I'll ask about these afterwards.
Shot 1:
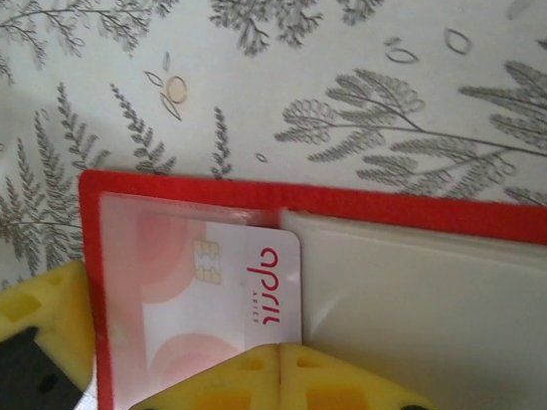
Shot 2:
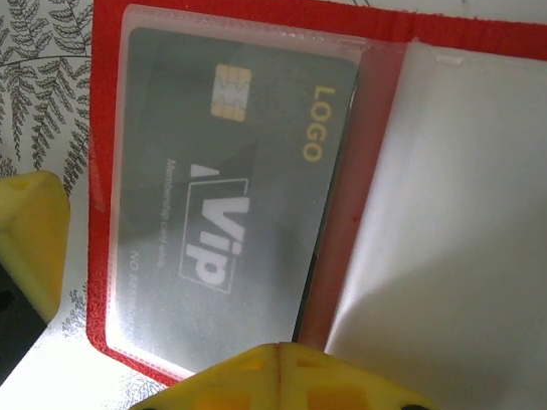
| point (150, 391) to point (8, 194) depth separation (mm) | 36 |
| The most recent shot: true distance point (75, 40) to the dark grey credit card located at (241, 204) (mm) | 80 |
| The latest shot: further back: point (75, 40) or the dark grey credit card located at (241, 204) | point (75, 40) |
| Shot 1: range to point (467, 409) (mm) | 81 |
